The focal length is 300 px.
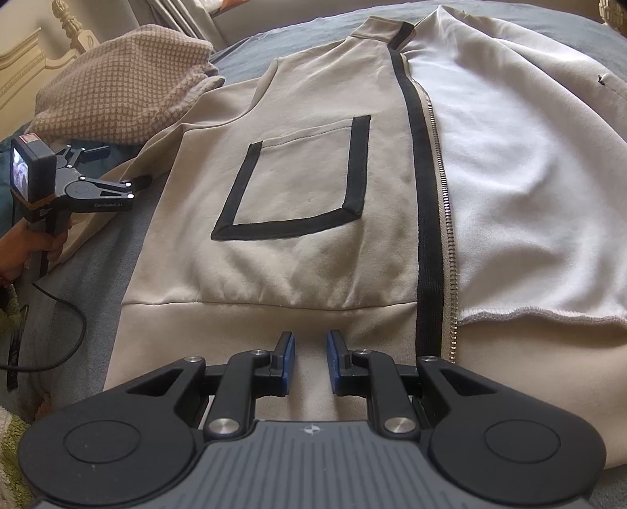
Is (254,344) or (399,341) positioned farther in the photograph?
(254,344)

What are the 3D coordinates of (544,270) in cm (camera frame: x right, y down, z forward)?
(12.3, 0.7, 12.6)

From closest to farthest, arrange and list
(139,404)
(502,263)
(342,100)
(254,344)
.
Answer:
(139,404), (502,263), (254,344), (342,100)

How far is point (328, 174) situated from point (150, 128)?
0.424m

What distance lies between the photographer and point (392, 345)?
0.134 meters

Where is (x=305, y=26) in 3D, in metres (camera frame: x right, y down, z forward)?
(-0.024, -0.622, 0.645)

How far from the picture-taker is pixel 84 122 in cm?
37.3

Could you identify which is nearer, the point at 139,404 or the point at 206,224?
the point at 139,404

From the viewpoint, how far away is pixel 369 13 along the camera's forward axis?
546 millimetres

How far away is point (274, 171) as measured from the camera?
247mm

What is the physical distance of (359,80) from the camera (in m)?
0.301

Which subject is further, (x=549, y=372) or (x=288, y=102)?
(x=288, y=102)

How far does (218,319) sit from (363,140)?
172 mm

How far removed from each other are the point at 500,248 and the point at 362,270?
0.254 ft

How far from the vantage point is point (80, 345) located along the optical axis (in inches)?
9.12

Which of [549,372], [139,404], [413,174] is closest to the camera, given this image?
[139,404]

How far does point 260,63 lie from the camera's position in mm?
500

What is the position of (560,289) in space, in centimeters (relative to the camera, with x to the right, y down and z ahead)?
(12.9, 1.6, 11.7)

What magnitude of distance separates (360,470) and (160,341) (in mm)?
180

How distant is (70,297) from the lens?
11.31 inches

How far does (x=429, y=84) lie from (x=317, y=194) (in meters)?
0.182

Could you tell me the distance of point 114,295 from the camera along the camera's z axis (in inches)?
9.71

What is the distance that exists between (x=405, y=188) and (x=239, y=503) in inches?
7.18
